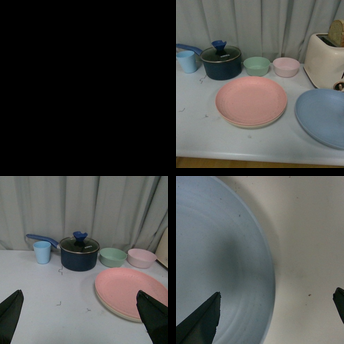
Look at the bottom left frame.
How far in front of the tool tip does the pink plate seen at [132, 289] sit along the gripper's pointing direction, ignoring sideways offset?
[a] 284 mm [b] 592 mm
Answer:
a
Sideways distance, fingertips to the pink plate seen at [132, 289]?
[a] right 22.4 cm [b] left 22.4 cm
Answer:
a
